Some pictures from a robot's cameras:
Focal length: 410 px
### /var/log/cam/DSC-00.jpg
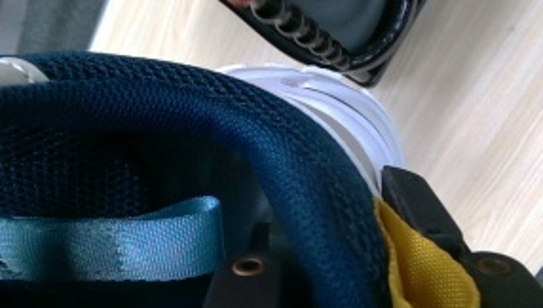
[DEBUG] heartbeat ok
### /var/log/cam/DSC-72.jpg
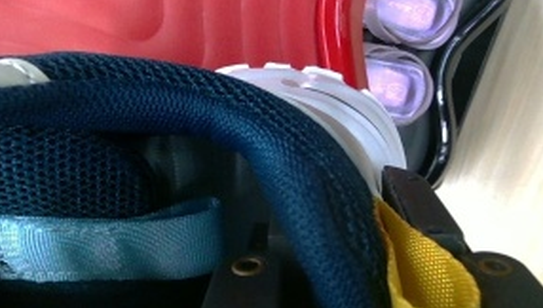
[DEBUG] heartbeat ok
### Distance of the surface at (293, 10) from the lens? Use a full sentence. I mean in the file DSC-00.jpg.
The distance between the camera and the surface at (293, 10) comes out to 217 mm.

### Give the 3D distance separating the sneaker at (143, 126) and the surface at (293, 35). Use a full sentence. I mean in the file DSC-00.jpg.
The distance from the sneaker at (143, 126) to the surface at (293, 35) is 166 mm.

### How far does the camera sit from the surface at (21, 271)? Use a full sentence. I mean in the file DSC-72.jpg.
Seen from the camera, the surface at (21, 271) lies at a depth of 92 mm.

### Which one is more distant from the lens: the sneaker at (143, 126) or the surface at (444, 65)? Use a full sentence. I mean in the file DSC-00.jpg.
Ranking the sneaker at (143, 126) and the surface at (444, 65) by depth, the farther comes out as the surface at (444, 65).

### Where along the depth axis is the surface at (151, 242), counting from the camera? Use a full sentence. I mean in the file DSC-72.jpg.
Relative to the camera, the surface at (151, 242) sits at a depth of 93 mm.

